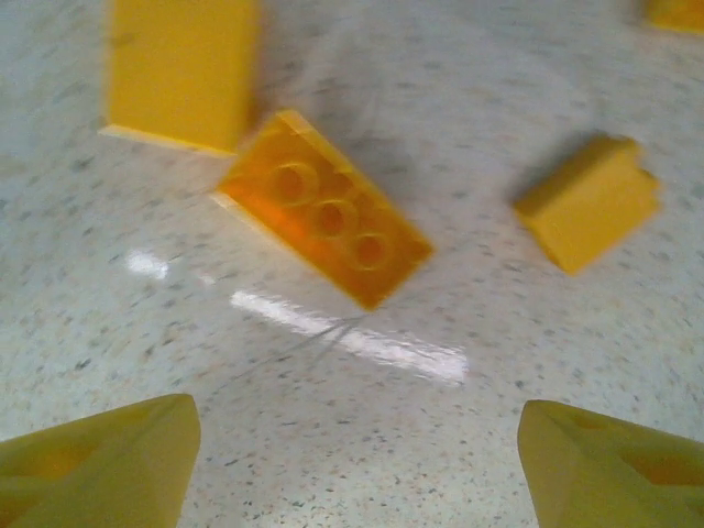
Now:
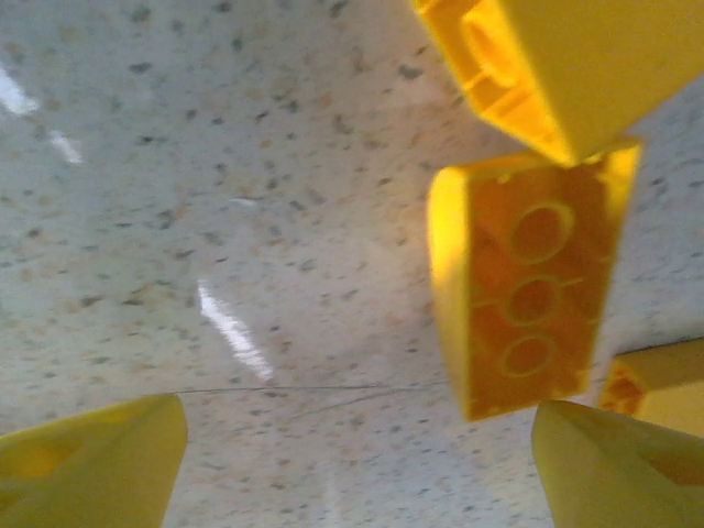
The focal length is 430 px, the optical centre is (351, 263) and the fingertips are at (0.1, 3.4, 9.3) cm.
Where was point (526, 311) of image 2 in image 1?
[333, 226]
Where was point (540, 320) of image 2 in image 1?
[348, 225]
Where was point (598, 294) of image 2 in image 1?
[369, 188]
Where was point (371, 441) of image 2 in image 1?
[380, 364]
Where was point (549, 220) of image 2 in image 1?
[291, 173]
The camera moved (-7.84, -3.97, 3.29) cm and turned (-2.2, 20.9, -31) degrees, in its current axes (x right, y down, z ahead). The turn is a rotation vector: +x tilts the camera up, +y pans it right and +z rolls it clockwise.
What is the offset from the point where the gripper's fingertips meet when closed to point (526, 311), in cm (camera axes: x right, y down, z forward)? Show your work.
In image 1: (333, 226)
Lens distortion: small
With the camera's turn undone = (333, 226) rotated by (2.2, -20.9, 31) degrees = (203, 158)
Parallax in x = 203 − 526 = -323 px
Pixels from centre = 203 − 351 = -148 px
Depth = (focal length × move right − pixels from centre × move ahead) ÷ parallax = (430 × (-7.84) − (-148) × 3.29) ÷ (-323) = (-3371.2 − (-486.92)) ÷ (-323) = -2884.28 ÷ (-323) = 8.9 cm
Right of the camera = (x − centre x) × depth ÷ focal length = (526 − 351) × 8.9 ÷ 430 = 3.6 cm
Down from the camera = (y − centre y) × depth ÷ focal length = (311 − 263) × 8.9 ÷ 430 = 1.0 cm
From the fingertips = (right, down, depth) − fingertips = (3.6, 1.0, 8.9) − (0.1, 3.4, 9.3) = (3.5, -2.4, -0.4) cm
Between the fingers? no
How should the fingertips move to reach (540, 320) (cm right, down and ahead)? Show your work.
In image 1: (348, 225)
Lens distortion: small
With the camera's turn undone = (348, 225) rotated by (2.2, -20.9, 31) degrees = (218, 167)
Parallax in x = 218 − 540 = -322 px
Pixels from centre = 218 − 351 = -133 px
Depth = (focal length × move right − pixels from centre × move ahead) ÷ parallax = (430 × (-7.84) − (-133) × 3.29) ÷ (-322) = (-3371.2 − (-437.57)) ÷ (-322) = -2933.63 ÷ (-322) = 9.1 cm
Right of the camera = (x − centre x) × depth ÷ focal length = (540 − 351) × 9.1 ÷ 430 = 4.0 cm
Down from the camera = (y − centre y) × depth ÷ focal length = (320 − 263) × 9.1 ÷ 430 = 1.2 cm
From the fingertips = (right, down, depth) − fingertips = (4.0, 1.2, 9.1) − (0.1, 3.4, 9.3) = (3.9, -2.2, -0.2) cm
Between the fingers? no
